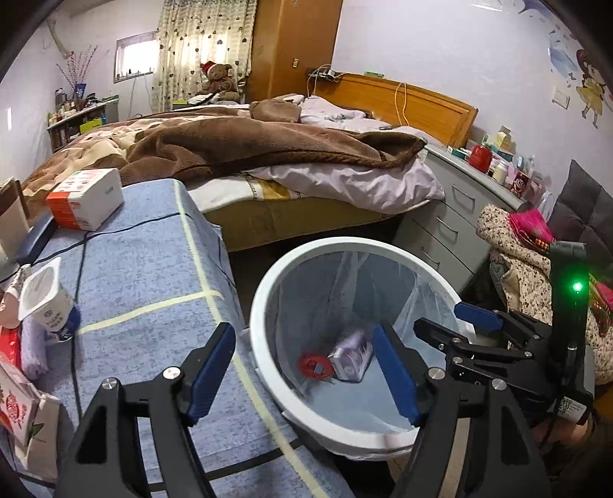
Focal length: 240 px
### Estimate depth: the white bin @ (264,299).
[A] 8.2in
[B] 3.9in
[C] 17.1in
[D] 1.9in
[A] 8.2in

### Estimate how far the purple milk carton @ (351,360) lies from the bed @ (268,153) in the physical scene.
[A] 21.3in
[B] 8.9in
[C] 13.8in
[A] 21.3in

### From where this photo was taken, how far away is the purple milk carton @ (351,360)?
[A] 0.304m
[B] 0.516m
[A] 0.304m

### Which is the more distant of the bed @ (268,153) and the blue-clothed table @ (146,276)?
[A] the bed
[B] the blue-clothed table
[A] the bed

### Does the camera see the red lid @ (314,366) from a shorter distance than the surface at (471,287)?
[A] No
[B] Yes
[B] Yes

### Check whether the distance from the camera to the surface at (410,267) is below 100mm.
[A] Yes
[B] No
[B] No

